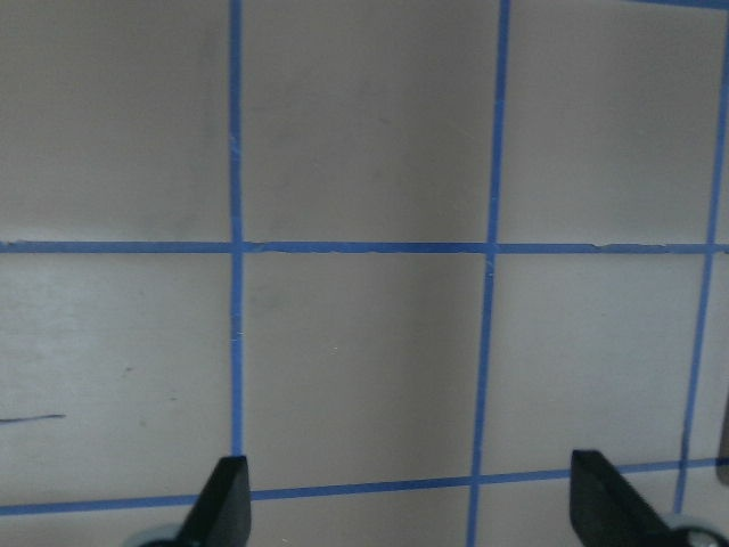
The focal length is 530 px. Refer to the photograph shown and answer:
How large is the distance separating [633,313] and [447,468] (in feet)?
0.82

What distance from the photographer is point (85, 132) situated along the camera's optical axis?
0.44 meters

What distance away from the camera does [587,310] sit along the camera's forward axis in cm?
53.4

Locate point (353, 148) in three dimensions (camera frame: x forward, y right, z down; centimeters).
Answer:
(47.3, -1.6, -10.9)

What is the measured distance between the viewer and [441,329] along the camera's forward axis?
51.3 centimetres

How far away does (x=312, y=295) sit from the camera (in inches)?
19.19

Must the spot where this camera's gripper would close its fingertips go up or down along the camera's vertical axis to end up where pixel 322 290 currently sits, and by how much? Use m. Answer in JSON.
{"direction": "up", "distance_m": 0.041}

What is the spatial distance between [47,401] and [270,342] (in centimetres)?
20.1

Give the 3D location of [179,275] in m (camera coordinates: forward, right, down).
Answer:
(0.466, -0.170, 0.005)

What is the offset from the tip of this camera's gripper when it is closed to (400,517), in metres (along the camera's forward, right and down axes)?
(0.376, 0.019, 0.193)

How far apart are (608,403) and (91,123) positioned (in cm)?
56.2

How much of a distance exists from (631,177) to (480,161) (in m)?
0.16

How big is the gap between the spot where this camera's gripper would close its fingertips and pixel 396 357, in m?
0.35

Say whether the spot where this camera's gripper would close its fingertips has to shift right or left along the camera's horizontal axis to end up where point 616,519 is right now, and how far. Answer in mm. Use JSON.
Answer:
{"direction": "right", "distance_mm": 44}

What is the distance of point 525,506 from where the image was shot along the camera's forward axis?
557 millimetres

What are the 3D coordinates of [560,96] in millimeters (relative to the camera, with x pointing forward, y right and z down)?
(497, 179, -164)

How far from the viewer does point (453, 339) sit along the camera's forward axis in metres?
0.52

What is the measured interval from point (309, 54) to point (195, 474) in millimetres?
397

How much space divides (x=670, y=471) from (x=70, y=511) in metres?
0.62

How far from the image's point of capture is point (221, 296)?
0.47 metres

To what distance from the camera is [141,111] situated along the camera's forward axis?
441 mm

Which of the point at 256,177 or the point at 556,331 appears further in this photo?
the point at 556,331

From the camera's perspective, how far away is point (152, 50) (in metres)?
0.43

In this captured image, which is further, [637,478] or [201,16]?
[637,478]

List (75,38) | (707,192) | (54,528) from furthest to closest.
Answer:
(707,192), (54,528), (75,38)

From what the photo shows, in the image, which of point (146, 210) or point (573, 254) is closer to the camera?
point (146, 210)

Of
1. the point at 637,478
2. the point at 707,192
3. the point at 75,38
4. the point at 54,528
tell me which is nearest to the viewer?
the point at 75,38
